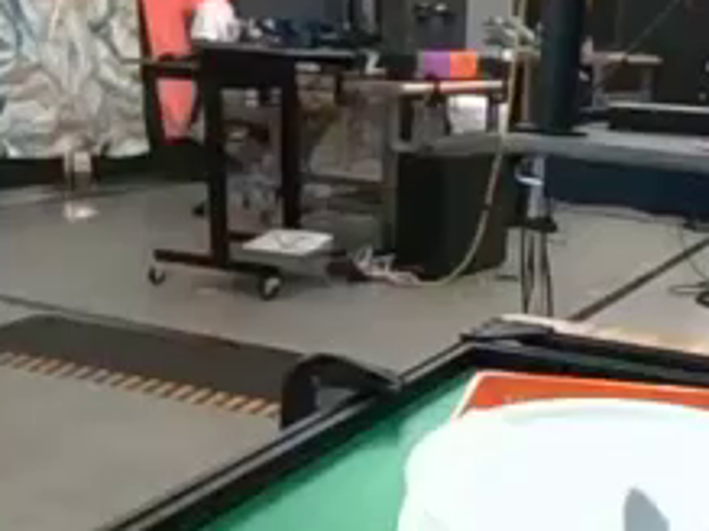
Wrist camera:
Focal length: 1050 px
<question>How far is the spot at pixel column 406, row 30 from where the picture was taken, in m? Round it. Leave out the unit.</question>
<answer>5.58</answer>
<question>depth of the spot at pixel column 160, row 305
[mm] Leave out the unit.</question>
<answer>4380</answer>
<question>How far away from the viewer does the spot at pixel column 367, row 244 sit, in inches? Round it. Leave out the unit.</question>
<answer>201</answer>
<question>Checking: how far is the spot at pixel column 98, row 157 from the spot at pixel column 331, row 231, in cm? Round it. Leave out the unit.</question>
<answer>205</answer>
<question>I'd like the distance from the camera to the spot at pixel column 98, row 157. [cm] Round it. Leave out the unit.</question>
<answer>670</answer>
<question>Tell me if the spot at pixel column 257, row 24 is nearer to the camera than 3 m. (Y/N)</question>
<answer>N</answer>
